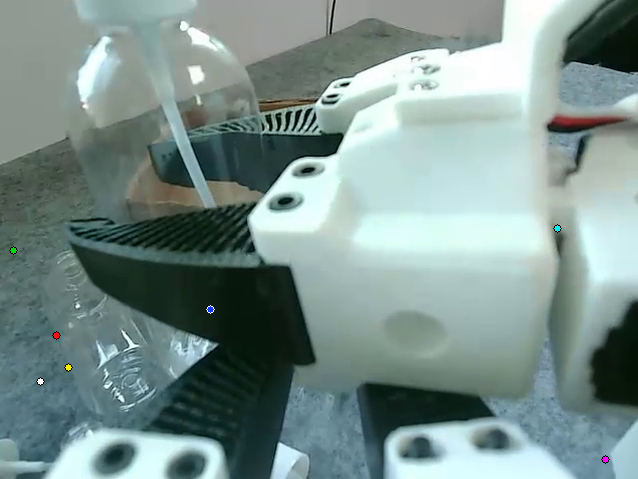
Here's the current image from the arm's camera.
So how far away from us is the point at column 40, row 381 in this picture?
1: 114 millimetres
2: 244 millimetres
2
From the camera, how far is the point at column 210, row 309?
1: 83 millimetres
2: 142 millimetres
1
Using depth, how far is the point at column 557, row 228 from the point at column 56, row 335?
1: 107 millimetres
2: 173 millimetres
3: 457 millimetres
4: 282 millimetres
4
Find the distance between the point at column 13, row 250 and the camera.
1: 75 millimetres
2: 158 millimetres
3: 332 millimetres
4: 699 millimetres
3
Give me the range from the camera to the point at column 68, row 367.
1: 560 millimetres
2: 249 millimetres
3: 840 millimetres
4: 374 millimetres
2
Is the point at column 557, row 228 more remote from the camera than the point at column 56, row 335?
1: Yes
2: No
2
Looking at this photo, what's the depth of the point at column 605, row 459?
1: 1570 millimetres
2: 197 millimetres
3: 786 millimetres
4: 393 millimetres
2
